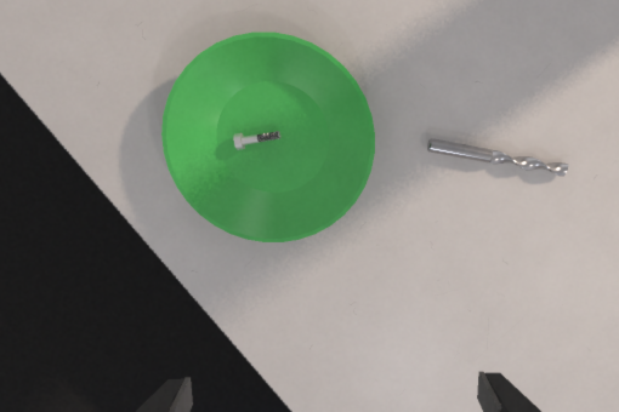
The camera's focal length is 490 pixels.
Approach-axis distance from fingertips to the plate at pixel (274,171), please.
approx. 9.0 inches
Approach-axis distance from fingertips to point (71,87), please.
approx. 9.2 inches
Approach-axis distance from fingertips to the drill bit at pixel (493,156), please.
approx. 8.6 inches
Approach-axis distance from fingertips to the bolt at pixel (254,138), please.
approx. 8.6 inches
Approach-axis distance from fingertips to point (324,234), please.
approx. 9.2 inches
